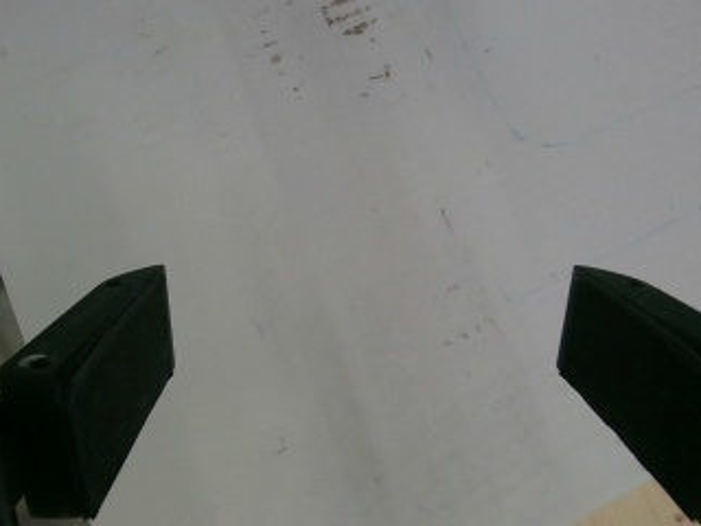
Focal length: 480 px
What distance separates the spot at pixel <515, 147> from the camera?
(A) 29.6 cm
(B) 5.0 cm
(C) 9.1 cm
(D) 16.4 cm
A
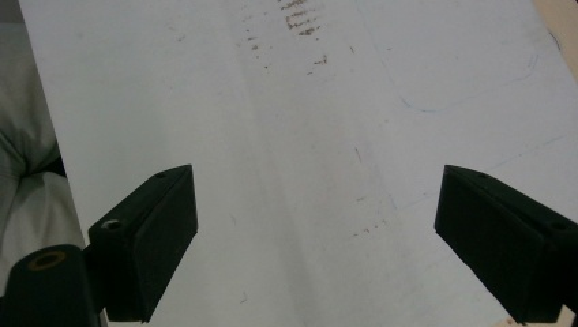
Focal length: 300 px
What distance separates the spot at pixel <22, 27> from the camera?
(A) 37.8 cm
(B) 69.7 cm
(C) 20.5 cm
A
